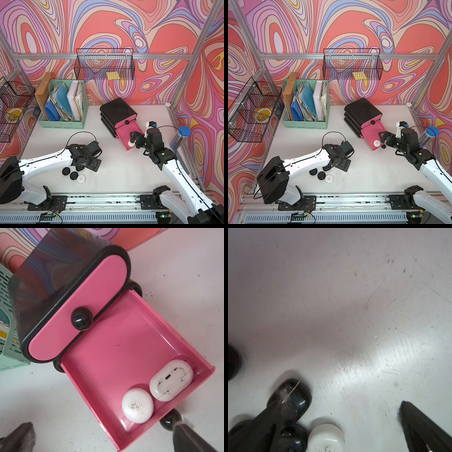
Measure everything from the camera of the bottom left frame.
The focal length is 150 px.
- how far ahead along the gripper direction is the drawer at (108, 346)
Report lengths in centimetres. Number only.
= 18
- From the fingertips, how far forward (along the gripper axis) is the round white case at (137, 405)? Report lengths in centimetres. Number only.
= 10
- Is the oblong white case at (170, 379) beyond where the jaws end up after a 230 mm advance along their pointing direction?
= No.
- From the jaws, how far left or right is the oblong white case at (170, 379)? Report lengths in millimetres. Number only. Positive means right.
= 91
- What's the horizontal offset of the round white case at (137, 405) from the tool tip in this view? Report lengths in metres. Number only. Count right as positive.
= 0.05
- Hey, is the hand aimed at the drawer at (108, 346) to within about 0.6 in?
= No.
